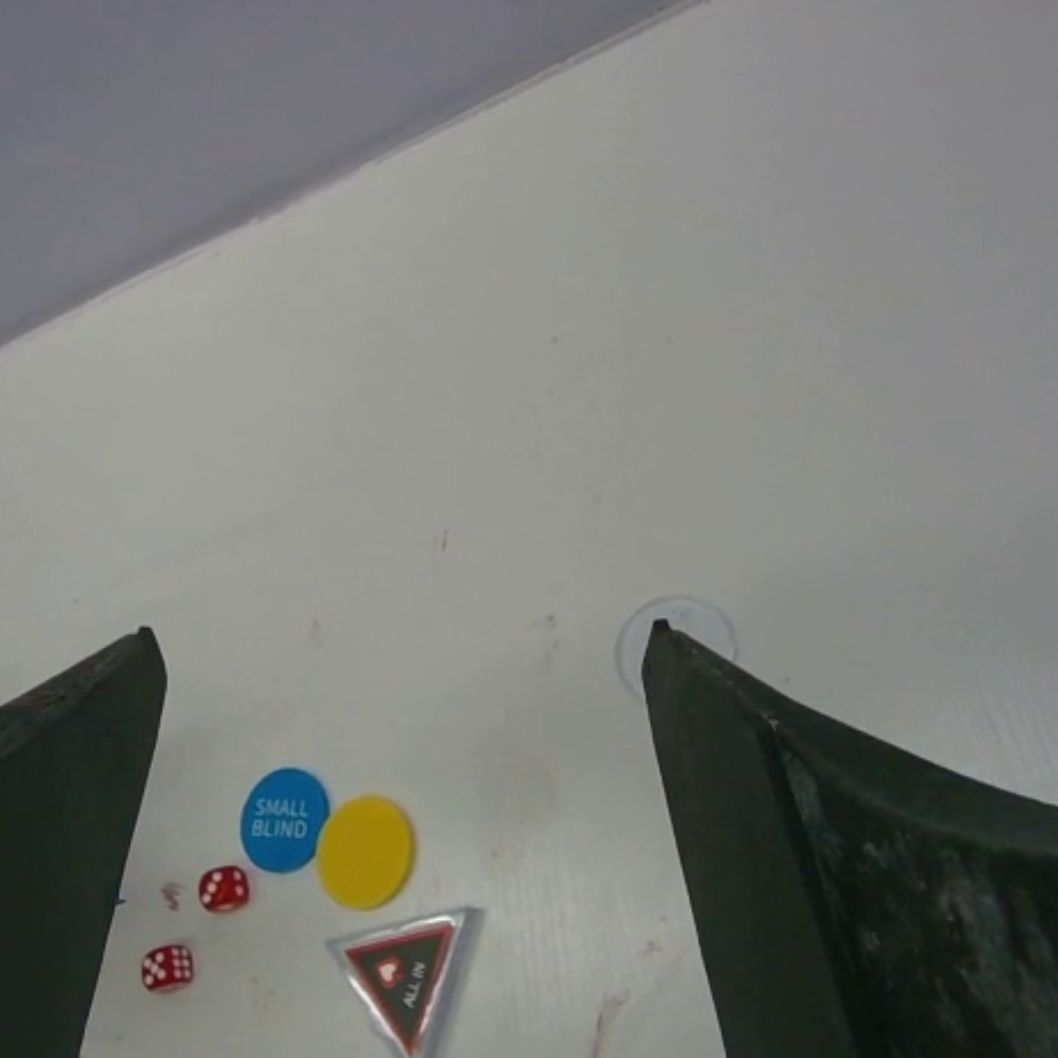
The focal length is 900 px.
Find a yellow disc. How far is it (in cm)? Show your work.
Location: (365, 850)
Endpoints: (365, 798), (365, 908)
Size in the image = 908 - 798 = 110 px
Physical size: about 4.8 cm
Distance from the camera = focal length * physical size / size in the image = 900 * 4.8 / 110 = 39.3 cm
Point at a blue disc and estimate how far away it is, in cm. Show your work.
Location: (287, 809)
Endpoints: (265, 868), (300, 771)
Size in the image = sqrt((300 - 265)^2 + (868 - 771)^2) = 103 px
Physical size: about 4.8 cm
Distance from the camera = focal length * physical size / size in the image = 900 * 4.8 / 103 = 41.9 cm
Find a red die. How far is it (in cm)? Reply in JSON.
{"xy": [220, 885], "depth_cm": 43.7}
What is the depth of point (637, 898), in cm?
35.4
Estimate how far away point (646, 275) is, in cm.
48.5
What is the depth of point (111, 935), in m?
0.463
